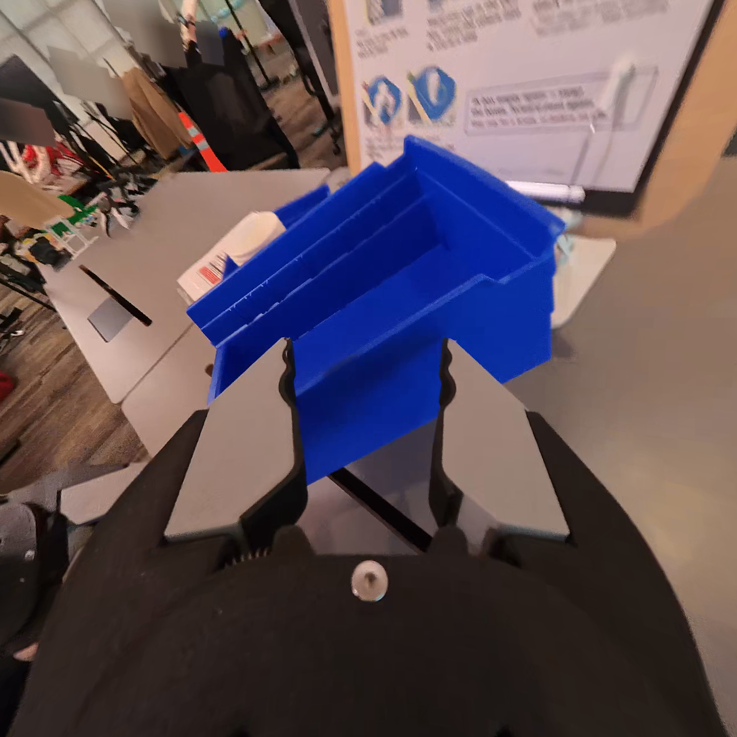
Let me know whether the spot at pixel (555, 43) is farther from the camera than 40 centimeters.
no
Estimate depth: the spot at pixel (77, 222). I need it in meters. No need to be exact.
roughly 1.97 meters
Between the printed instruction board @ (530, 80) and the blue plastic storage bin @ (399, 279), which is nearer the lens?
the printed instruction board
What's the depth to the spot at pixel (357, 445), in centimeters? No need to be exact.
roughly 21 centimeters
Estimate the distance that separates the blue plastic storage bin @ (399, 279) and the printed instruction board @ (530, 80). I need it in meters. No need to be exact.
roughly 0.18 meters
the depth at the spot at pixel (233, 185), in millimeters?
roughly 1040 millimeters
